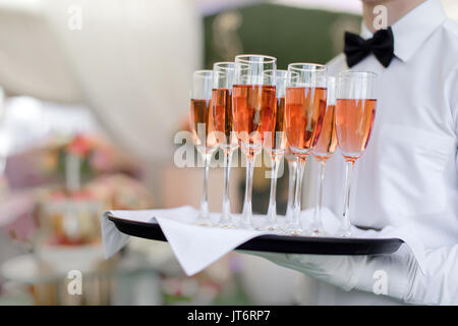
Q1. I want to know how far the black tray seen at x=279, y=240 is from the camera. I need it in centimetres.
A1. roughly 89.9 centimetres

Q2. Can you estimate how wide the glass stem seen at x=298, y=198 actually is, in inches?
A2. roughly 0.4 inches

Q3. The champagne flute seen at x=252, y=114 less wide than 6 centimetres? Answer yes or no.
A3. yes

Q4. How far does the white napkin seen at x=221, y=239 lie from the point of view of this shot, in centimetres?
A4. roughly 88.8 centimetres

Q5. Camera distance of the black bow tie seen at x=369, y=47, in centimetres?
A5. roughly 119.1 centimetres

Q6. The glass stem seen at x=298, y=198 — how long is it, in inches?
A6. roughly 4.0 inches

